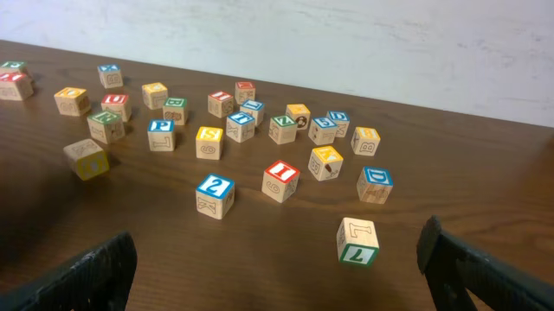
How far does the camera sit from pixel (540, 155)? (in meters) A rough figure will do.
0.49 m
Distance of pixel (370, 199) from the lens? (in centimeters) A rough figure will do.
33 cm
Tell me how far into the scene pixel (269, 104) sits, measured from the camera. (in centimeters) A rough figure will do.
51 cm
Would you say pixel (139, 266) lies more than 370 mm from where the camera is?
no
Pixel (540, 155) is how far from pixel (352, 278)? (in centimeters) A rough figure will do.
48 cm
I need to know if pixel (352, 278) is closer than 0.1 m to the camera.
no
